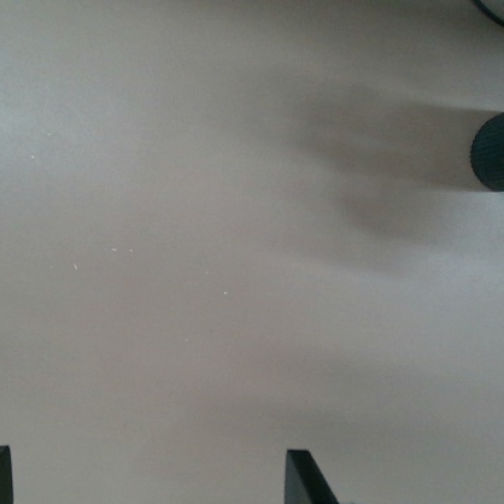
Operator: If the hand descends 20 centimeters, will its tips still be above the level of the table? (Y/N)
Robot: Y
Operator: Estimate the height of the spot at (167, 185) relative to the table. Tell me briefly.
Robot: Relative to the table, the height of the spot at (167, 185) is 0.0 centimeters.
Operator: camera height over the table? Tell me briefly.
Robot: The lens's height over the table is 58.7 centimeters.
